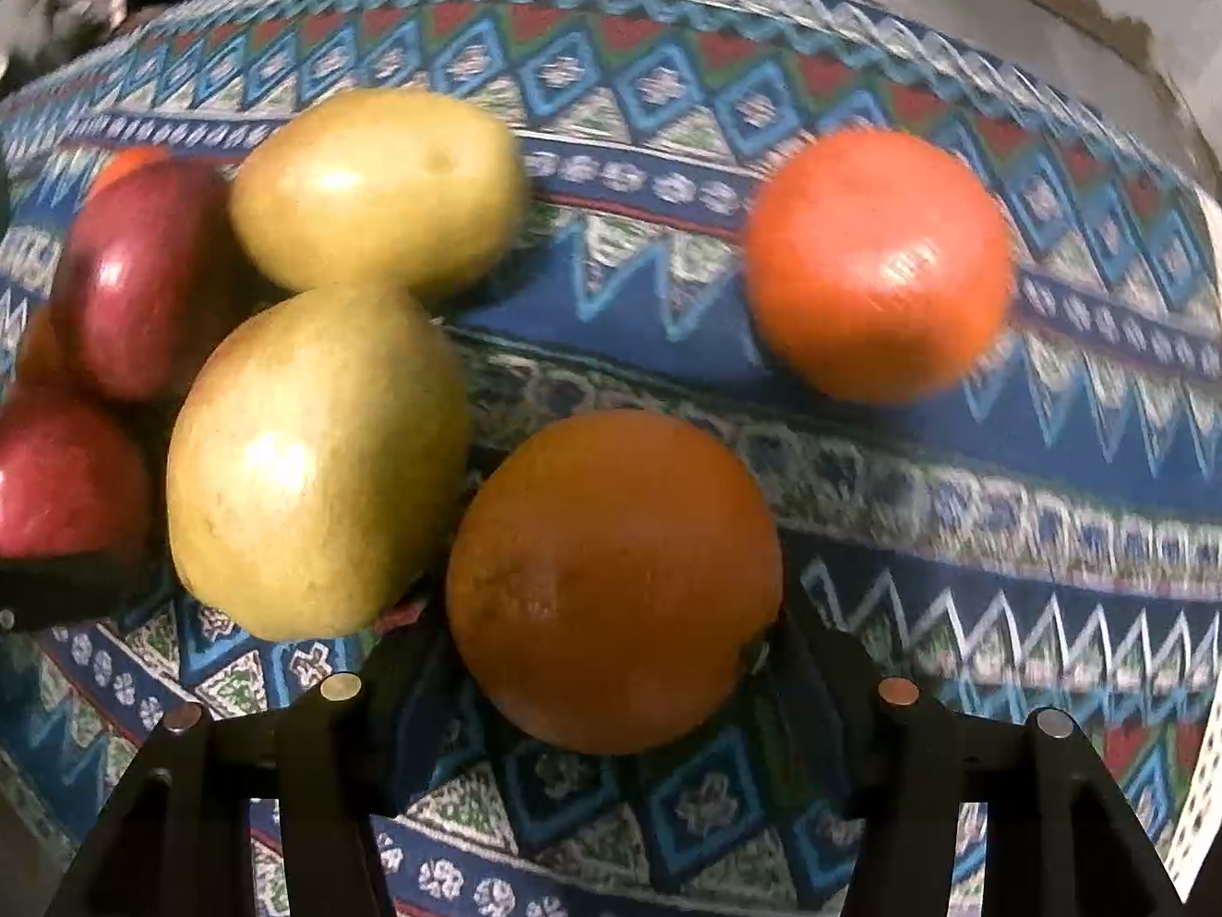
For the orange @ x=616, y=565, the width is 2.0 in.
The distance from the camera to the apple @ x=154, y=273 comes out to 4.0 in.
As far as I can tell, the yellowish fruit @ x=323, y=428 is 3.3 in from the camera.
